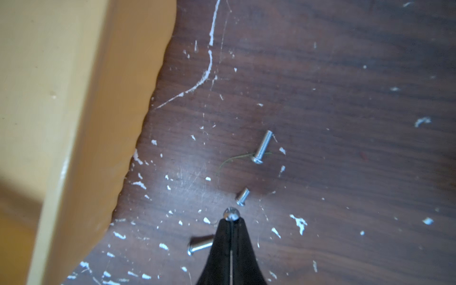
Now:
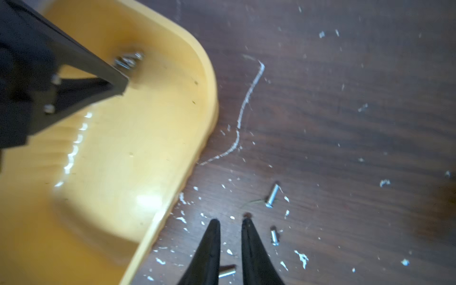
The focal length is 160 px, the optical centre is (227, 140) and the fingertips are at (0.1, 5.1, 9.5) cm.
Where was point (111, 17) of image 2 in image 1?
out of view
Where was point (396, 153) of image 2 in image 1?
[448, 76]
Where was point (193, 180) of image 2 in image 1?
[150, 131]
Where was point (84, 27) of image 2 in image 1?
out of view
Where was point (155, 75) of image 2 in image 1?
out of view
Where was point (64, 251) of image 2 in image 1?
out of view
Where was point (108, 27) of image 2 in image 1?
out of view
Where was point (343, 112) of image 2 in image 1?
[378, 10]
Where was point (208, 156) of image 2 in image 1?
[167, 94]
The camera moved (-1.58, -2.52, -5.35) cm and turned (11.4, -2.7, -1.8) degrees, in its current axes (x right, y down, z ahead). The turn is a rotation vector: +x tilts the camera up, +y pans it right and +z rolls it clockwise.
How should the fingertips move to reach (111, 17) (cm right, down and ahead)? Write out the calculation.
Match in image 1: out of view, so can't triangulate
Depth ≈ 14.9 cm
Right of the camera ≈ -10.8 cm
Down from the camera ≈ -10.7 cm
From the fingertips = (right, down, depth) - fingertips = (-10.8, -10.7, 14.9) - (0.1, 5.1, 9.5) = (-10.9, -15.8, 5.4) cm
Would closing now pinch that exact spot? no
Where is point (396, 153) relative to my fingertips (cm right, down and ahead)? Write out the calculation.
Match in image 1: (448, 76)
Lens distortion: small
Corrected for the turn = (448, 76) rotated by (-11.4, 2.7, 1.8) degrees = (459, 115)
Parallax in x = 459 - 396 = 63 px
Pixels from centre = 459 - 227 = 232 px
Depth = (focal length × move right - pixels from centre × move ahead) / parallax = (160 × (-1.58) - 232 × (-5.35)) / 63 = (-252.8 - (-1241.2)) / 63 = 988.4 / 63 = 15.7 cm
Right of the camera = (x - centre x) × depth / focal length = (396 - 227) × 15.7 / 160 = 16.6 cm
Down from the camera = (y - centre y) × depth / focal length = (153 - 140) × 15.7 / 160 = 1.3 cm
From the fingertips = (right, down, depth) - fingertips = (16.6, 1.3, 15.7) - (0.1, 5.1, 9.5) = (16.5, -3.8, 6.2) cm
Would closing now pinch that exact spot? no
